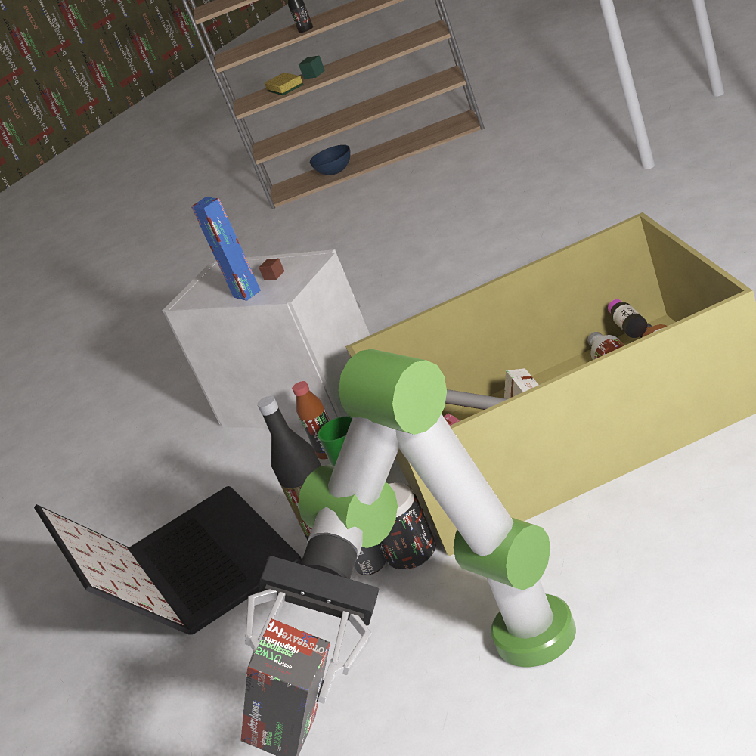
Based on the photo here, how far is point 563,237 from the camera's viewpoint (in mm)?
2824

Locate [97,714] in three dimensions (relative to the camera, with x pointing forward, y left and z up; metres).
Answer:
(1.999, 0.449, -0.538)

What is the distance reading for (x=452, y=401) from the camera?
2.182 m

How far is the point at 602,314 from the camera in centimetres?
236.1

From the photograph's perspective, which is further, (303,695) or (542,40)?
(542,40)

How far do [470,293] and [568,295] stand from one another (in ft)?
0.631

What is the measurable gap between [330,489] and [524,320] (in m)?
0.817

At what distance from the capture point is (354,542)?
62.90 inches

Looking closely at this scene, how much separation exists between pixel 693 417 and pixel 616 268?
0.407 metres

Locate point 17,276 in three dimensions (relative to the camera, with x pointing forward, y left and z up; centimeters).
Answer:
(389.0, 112.3, 31.6)

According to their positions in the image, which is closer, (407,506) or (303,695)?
(303,695)

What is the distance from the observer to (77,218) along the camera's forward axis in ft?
13.648

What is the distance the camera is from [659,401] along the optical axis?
1997 millimetres

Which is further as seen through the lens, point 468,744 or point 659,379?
point 659,379

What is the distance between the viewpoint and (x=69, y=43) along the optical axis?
491.0cm

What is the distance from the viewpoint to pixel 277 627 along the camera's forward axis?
4.664ft

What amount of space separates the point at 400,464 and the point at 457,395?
0.165 m
